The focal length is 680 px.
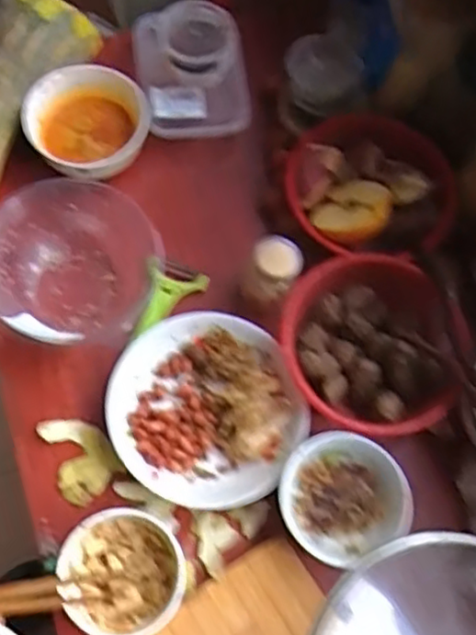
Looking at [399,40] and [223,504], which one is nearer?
[223,504]

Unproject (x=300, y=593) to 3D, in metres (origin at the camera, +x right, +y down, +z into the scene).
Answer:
(0.056, 0.249, 0.610)

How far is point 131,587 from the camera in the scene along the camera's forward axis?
0.60 meters

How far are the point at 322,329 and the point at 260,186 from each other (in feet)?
0.64

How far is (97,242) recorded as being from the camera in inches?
28.49

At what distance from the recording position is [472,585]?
0.66 meters

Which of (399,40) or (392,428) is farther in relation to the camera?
(399,40)

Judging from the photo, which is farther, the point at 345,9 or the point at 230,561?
the point at 345,9

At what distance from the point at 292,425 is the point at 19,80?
18.58 inches

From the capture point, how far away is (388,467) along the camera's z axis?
24.97 inches

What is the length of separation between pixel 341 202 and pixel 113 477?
0.37 meters

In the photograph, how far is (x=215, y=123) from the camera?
779mm

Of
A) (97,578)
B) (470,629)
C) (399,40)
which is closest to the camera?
(97,578)

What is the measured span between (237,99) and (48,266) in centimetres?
28.6

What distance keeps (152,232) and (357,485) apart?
0.33 meters

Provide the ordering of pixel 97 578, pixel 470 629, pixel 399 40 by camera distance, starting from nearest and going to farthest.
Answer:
pixel 97 578 < pixel 470 629 < pixel 399 40

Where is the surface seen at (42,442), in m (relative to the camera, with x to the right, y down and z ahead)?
(-0.192, 0.123, 0.652)

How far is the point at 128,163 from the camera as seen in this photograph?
74.1cm

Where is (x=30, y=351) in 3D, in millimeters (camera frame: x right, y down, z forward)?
(-204, 34, 655)

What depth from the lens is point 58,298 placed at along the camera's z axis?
0.71 meters

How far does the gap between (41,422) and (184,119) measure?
37.5 cm

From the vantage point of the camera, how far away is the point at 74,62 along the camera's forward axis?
2.443 ft

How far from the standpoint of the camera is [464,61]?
0.72 meters
